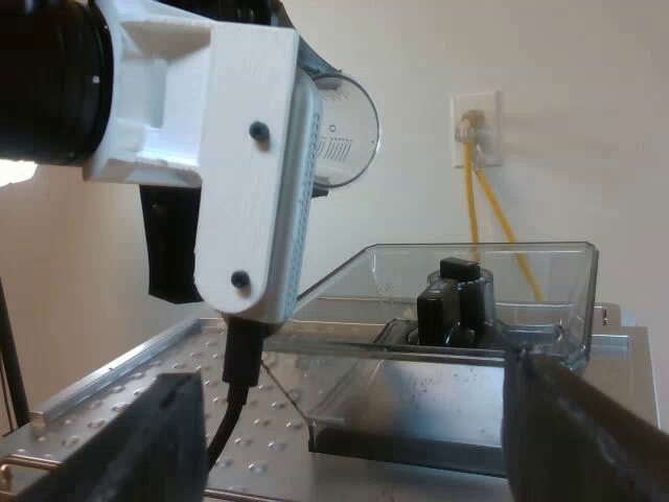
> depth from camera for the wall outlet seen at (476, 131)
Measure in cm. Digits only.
106.1
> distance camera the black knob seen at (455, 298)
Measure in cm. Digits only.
30.9
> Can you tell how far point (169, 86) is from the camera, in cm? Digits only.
21.4
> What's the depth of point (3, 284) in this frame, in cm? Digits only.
148.0
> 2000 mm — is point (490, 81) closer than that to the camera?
Yes.
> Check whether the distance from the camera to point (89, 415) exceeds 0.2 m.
Yes.
